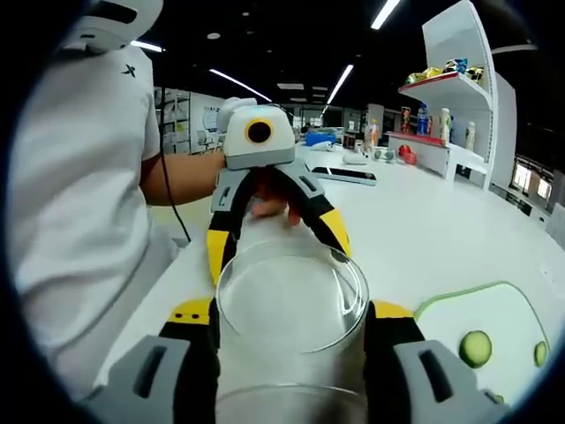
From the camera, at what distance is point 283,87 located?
15.912 feet

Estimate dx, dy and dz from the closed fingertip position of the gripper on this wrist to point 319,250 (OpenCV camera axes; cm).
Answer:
(1.2, -2.1, 3.6)

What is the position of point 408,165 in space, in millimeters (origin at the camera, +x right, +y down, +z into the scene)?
(561, -229, 766)

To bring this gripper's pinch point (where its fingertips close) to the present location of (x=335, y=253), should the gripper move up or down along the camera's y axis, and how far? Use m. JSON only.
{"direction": "up", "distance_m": 0.020}

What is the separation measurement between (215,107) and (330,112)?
12.651ft

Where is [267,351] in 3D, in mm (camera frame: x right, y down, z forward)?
(-16, 82, 87)

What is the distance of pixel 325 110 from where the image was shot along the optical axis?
5653mm

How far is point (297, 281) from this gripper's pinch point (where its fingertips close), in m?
0.02

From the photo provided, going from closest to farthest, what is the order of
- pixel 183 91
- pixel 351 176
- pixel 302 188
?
pixel 302 188 → pixel 351 176 → pixel 183 91

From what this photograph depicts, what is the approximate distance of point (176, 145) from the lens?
3.98 metres

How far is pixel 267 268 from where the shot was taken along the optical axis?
0.506 feet

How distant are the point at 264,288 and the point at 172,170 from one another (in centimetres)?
25.7

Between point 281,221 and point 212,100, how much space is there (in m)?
6.26

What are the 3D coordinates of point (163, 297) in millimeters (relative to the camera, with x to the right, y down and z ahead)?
(-103, 68, 110)

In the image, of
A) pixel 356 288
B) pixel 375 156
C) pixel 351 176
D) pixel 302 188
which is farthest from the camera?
pixel 375 156

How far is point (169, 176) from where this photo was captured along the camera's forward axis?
0.26 metres

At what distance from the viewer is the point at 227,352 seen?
83 millimetres

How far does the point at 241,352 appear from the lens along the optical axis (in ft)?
0.28

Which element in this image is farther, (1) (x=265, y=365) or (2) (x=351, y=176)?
(2) (x=351, y=176)

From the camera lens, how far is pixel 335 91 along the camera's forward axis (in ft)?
16.04

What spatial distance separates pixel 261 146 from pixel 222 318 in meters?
0.16

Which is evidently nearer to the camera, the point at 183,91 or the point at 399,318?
the point at 399,318

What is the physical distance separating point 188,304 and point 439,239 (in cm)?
27.7

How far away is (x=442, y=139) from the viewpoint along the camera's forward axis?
61.7 cm

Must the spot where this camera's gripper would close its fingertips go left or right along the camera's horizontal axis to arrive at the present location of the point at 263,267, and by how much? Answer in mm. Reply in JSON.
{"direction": "left", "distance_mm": 37}

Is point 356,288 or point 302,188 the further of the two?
point 302,188

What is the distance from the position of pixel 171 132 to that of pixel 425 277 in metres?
5.33
